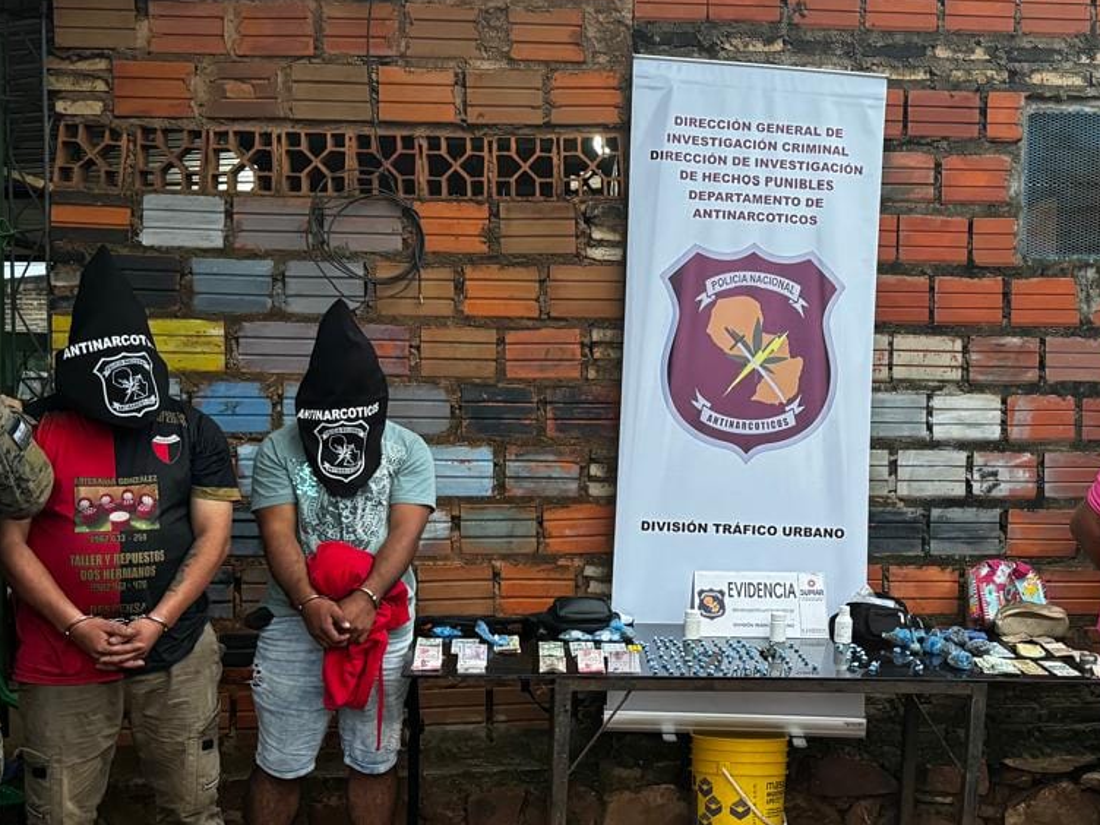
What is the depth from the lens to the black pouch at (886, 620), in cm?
436.7
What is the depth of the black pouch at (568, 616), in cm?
436.7
